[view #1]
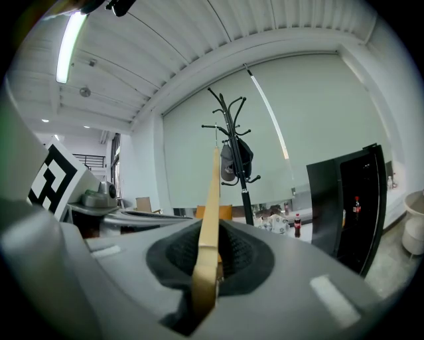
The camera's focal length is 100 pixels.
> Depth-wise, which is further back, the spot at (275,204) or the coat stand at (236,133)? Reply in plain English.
That's the spot at (275,204).
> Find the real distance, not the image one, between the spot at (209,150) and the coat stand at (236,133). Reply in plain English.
That's roughly 2.1ft.
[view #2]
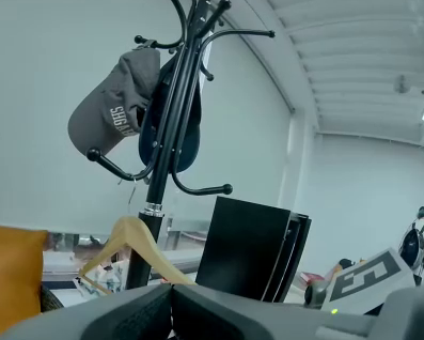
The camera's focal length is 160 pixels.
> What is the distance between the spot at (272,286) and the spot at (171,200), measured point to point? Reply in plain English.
approx 2.6ft
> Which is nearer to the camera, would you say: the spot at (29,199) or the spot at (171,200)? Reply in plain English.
It's the spot at (29,199).
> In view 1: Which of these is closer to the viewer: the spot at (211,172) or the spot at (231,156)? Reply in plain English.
The spot at (231,156) is nearer.
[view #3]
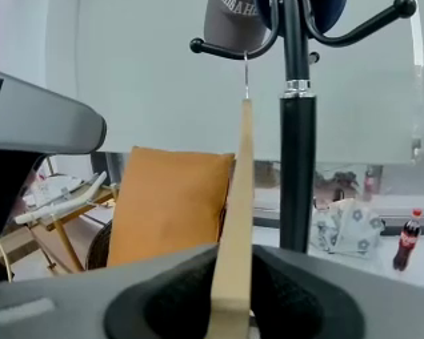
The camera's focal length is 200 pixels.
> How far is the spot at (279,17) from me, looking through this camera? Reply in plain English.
Close to 0.7ft.
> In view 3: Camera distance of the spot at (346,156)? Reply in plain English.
Maybe 1.9ft.
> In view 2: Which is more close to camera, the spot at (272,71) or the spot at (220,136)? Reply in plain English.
The spot at (220,136) is closer.
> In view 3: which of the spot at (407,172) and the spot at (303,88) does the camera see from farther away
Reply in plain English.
My answer is the spot at (407,172).
